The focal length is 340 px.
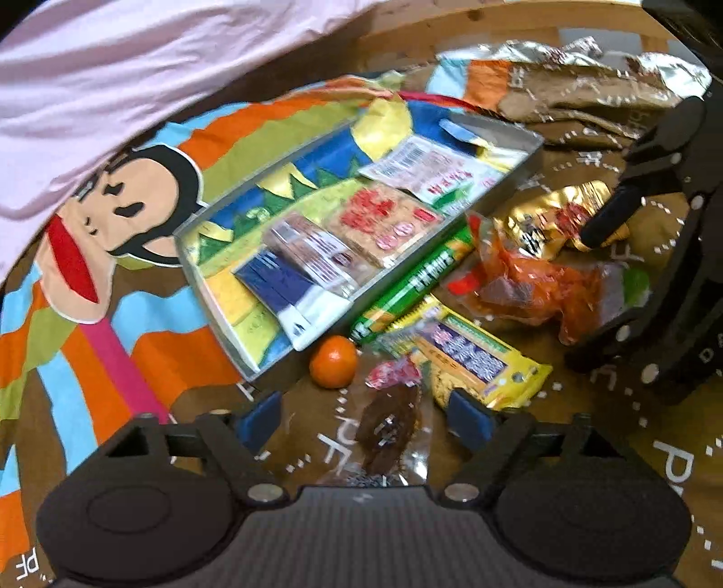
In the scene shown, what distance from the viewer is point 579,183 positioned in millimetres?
233

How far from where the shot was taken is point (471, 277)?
23.4cm

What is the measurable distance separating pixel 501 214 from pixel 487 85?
28.2 centimetres

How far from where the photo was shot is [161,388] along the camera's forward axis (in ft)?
0.67

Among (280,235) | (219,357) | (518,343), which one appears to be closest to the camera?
(518,343)

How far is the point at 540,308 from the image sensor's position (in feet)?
0.54

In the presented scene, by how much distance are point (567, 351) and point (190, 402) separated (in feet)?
0.75

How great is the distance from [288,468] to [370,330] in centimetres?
10.4

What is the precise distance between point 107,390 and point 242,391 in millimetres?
143

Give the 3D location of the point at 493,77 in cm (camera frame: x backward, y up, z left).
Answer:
(-36.9, 34.2, -18.8)

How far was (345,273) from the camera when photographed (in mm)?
237

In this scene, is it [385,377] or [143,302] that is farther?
[143,302]

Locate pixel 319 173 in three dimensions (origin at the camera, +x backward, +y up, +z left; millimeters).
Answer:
(-397, 178, 57)

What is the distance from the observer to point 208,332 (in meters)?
0.27

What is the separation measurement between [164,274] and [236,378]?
18.0cm

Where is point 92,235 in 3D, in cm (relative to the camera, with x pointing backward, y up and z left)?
(-33.4, 10.6, 36.7)

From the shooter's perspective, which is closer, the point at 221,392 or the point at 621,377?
the point at 621,377

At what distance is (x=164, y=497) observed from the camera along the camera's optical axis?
0.05 metres

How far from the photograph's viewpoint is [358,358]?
221mm

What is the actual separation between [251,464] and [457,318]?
164 mm

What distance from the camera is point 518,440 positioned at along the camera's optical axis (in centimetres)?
7.7

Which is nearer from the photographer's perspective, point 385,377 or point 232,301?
point 385,377

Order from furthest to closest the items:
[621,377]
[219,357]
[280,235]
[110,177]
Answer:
[110,177]
[280,235]
[219,357]
[621,377]
